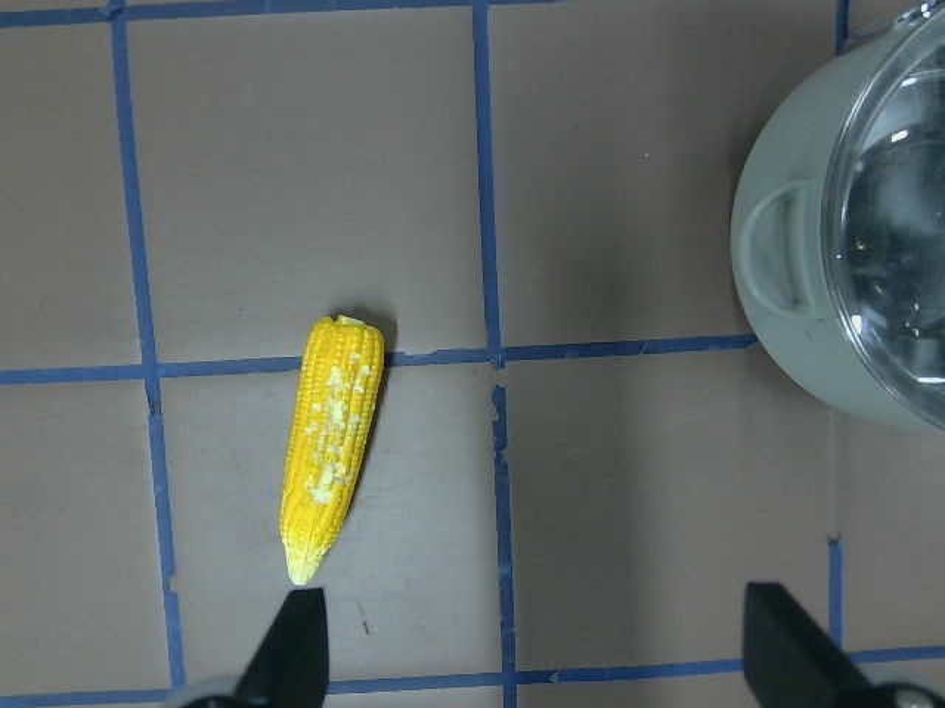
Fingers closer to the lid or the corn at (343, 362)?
The corn.
